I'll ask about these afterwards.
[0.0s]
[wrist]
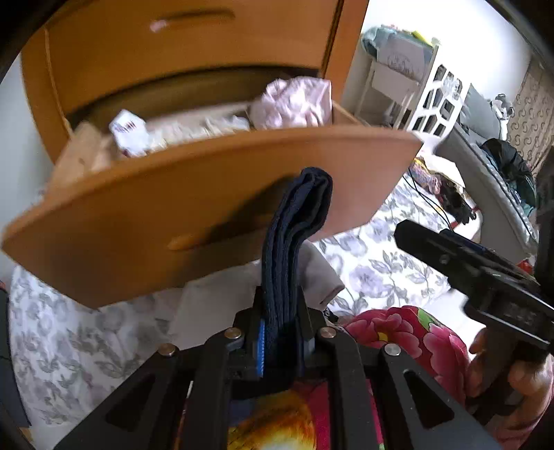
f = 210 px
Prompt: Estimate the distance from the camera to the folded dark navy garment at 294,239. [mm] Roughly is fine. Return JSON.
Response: {"value_mm": 106}

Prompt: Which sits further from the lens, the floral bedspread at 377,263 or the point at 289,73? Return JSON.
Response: {"value": "floral bedspread at 377,263"}

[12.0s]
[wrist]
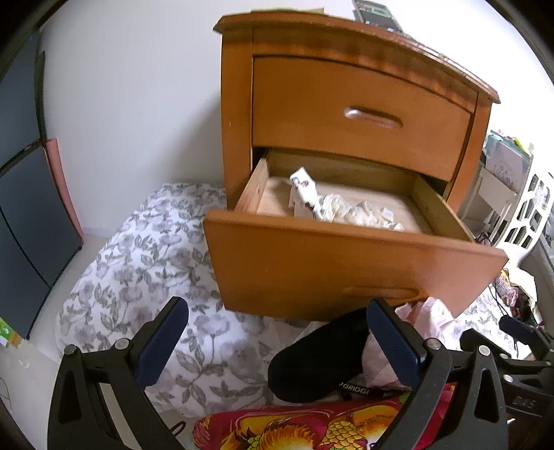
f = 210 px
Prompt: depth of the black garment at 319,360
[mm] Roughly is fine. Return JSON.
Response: {"value_mm": 227}

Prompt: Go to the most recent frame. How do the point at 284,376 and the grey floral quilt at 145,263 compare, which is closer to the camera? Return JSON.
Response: {"value": "point at 284,376"}

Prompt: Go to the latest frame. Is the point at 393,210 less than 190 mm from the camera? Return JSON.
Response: {"value": false}

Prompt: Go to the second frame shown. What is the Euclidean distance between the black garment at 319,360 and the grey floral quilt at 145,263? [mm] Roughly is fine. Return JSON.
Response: {"value_mm": 462}

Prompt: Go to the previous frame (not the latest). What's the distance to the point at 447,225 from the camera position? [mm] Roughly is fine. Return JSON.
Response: {"value_mm": 499}

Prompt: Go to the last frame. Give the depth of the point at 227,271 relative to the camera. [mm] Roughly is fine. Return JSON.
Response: {"value_mm": 211}

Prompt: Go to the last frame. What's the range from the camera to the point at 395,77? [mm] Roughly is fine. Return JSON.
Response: {"value_mm": 210}

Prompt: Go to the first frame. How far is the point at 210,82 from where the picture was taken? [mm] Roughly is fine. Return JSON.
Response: {"value_mm": 292}

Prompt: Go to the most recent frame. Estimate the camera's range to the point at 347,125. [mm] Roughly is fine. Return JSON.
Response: {"value_mm": 278}

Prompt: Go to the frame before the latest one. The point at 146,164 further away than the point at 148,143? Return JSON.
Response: {"value": false}

